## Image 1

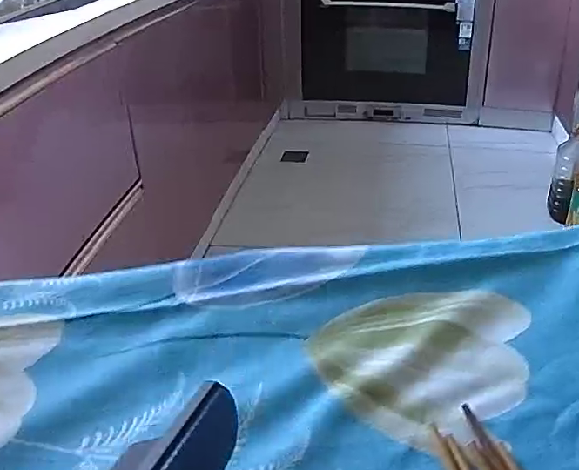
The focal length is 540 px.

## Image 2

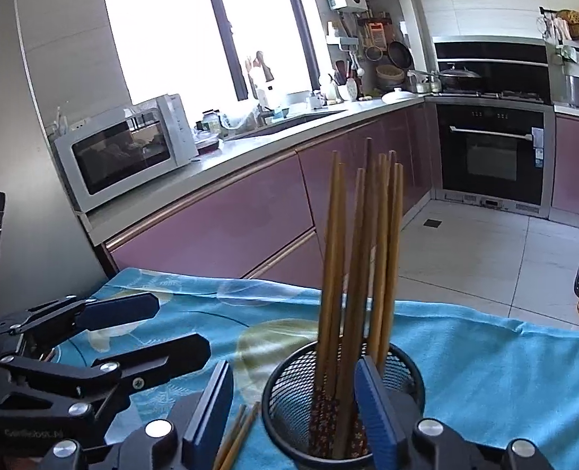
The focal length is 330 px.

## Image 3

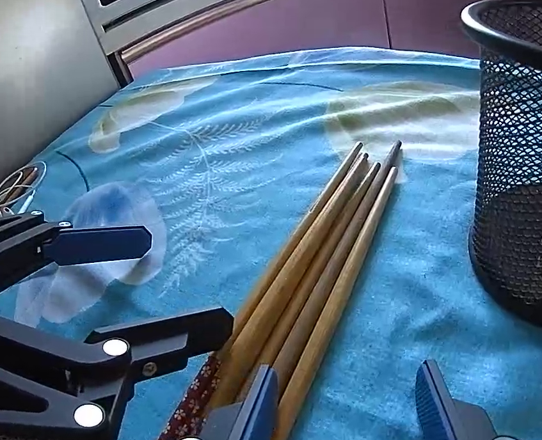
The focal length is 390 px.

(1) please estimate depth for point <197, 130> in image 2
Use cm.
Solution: The depth of point <197, 130> in image 2 is 153.5 cm.
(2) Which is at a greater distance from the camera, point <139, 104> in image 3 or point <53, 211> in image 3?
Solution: Of point <139, 104> in image 3 and point <53, 211> in image 3, the more distant from the viewpoint is point <139, 104> in image 3.
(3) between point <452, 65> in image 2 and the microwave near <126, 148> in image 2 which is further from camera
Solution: Of point <452, 65> in image 2 and the microwave near <126, 148> in image 2, the more distant from the viewpoint is point <452, 65> in image 2.
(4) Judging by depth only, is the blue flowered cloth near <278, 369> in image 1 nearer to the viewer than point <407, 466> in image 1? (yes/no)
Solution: No.
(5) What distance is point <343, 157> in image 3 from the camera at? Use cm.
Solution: The distance between the lens and point <343, 157> in image 3 is 22.7 cm.
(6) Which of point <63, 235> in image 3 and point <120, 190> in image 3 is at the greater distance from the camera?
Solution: Comparing point <120, 190> in image 3 and point <63, 235> in image 3, the more distant object is point <120, 190> in image 3.
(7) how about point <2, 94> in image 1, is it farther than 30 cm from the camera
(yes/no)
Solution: Yes.
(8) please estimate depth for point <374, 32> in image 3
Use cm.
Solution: The image puts point <374, 32> in image 3 at a depth of 100.4 cm.
